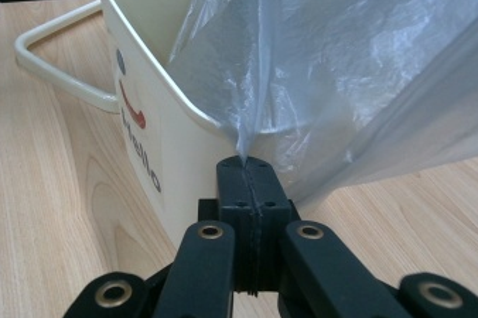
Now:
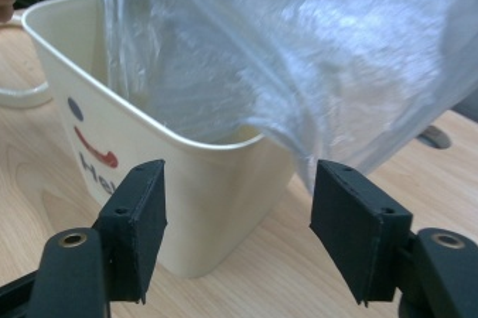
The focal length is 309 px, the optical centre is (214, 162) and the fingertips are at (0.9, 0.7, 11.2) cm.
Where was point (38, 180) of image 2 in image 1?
[114, 209]
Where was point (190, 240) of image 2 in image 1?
out of view
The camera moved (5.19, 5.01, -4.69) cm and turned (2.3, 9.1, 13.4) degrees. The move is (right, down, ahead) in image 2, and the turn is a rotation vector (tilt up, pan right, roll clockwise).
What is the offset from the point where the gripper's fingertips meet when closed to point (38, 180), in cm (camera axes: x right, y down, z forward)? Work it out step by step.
Match in image 1: (114, 209)
Lens distortion: small
Without the rotation = (114, 209) rotated by (-2.3, -9.1, -13.4) degrees = (72, 255)
Parallax in y = 255 - 180 = 75 px
Pixels from centre = 255 - 162 = 93 px
Depth = (focal length · move down - pixels from centre · move ahead) / parallax = (309 · 5.01 - 93 · (-4.69)) / 75 = (1548.09 - (-436.17)) / 75 = 1984.26 / 75 = 26.5 cm
Right of the camera = (x - centre x) · depth / focal length = (38 - 214) · 26.5 / 309 = -15.1 cm
Down from the camera = (y - centre y) · depth / focal length = (180 - 162) · 26.5 / 309 = 1.5 cm
From the fingertips = (right, down, depth) - fingertips = (-15.1, 1.5, 26.5) - (0.9, 0.7, 11.2) = (-16.0, 0.8, 15.3) cm
Between the fingers? no
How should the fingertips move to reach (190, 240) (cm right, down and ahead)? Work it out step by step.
Match in image 1: out of view, so can't triangulate
Depth by eye ≈ 18.8 cm
Right of the camera = (x - centre x) · depth / focal length = (190 - 214) · 18.8 / 309 = -1.5 cm
Down from the camera = (y - centre y) · depth / focal length = (240 - 162) · 18.8 / 309 = 4.7 cm
From the fingertips = (right, down, depth) - fingertips = (-1.5, 4.7, 18.8) - (0.9, 0.7, 11.2) = (-2.4, 4.0, 7.6) cm
Between the fingers? no
